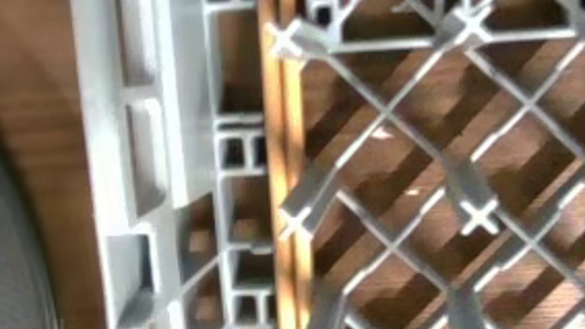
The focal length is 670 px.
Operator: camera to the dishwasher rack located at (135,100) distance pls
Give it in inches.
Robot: The depth of the dishwasher rack located at (135,100) is 8.4 inches.
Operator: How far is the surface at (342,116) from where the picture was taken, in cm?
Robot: The depth of the surface at (342,116) is 28.2 centimetres.
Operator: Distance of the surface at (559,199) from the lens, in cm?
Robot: Seen from the camera, the surface at (559,199) lies at a depth of 25.9 centimetres.
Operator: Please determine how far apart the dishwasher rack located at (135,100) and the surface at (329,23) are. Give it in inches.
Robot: Between the dishwasher rack located at (135,100) and the surface at (329,23), the distance is 3.6 inches.
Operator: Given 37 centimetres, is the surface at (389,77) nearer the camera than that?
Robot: Yes
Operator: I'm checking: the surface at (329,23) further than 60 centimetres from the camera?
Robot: No
